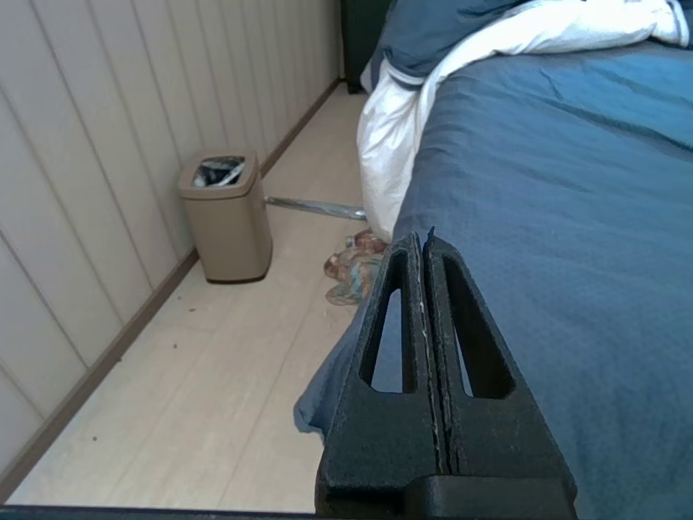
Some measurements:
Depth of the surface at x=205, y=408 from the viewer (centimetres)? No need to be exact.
84 cm
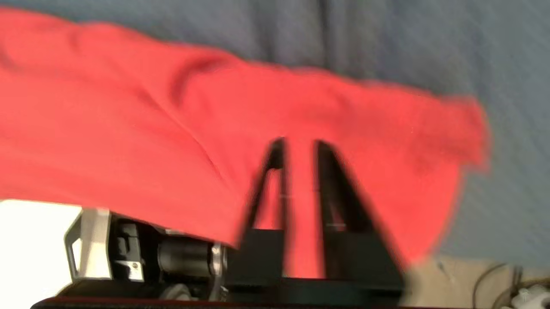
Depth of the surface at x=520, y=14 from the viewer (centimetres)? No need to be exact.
13 cm
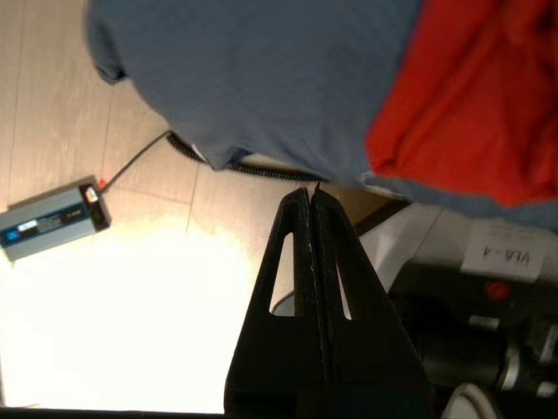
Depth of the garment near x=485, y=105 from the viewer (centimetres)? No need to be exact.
17 cm
